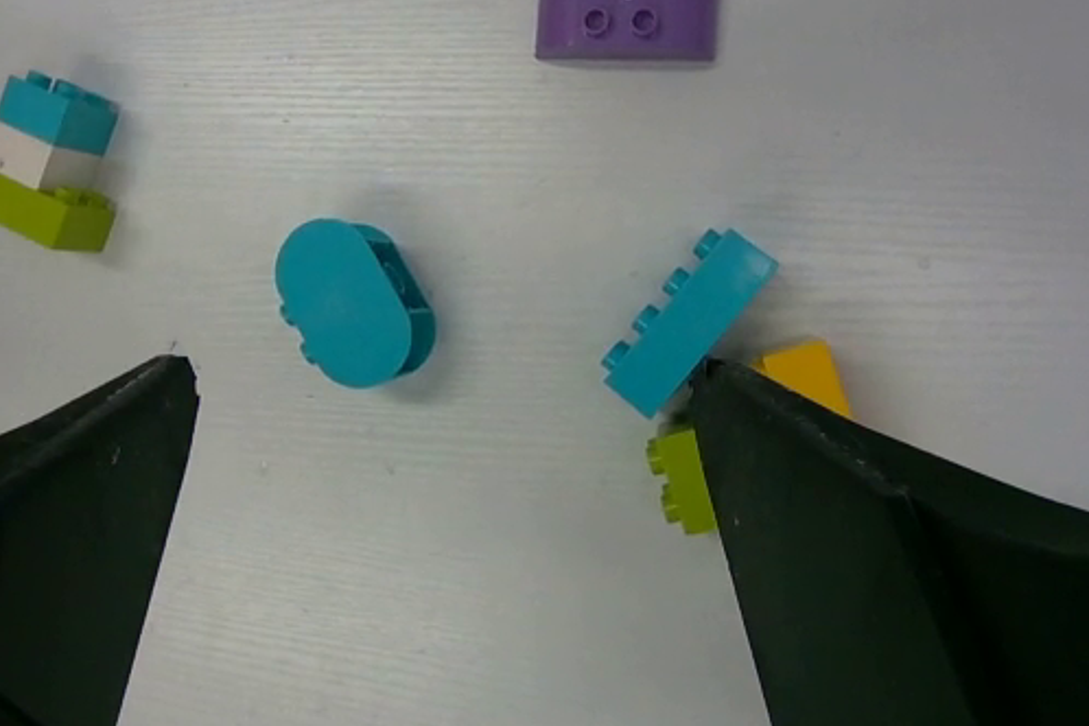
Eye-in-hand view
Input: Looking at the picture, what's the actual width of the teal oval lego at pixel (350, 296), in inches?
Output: 1.8 in
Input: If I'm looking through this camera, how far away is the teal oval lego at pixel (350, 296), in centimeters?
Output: 30.0 cm
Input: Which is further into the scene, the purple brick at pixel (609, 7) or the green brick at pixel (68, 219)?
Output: The green brick
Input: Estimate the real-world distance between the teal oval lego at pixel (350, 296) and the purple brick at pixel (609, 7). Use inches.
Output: 5.2 in
